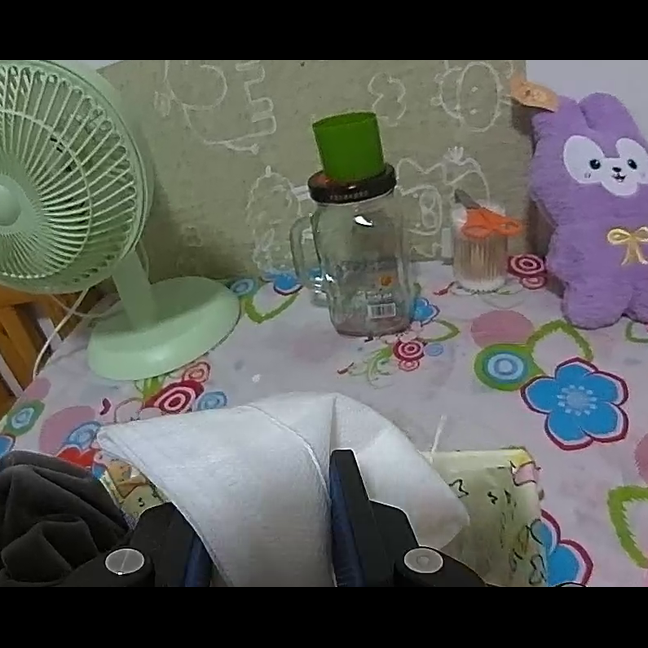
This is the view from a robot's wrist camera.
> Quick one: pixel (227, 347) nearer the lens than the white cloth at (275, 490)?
No
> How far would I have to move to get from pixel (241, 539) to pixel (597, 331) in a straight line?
15.8 in
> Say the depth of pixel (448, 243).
21.5 in
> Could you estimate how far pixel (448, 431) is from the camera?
13.4 in
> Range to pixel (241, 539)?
3.6 in
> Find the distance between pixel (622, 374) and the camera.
13.6 in
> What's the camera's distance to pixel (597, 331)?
15.6 in
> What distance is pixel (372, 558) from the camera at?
3.2 in
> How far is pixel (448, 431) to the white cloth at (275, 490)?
10.4 in
